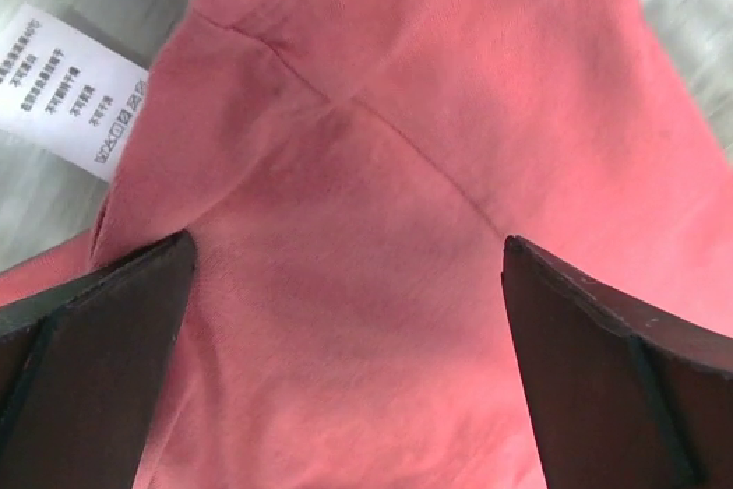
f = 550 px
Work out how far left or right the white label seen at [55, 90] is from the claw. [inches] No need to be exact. left 3 in
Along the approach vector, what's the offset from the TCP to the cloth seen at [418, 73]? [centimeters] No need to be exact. roughly 3 cm
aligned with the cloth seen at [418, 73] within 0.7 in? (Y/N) N
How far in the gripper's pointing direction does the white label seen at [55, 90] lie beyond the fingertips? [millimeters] roughly 16 mm
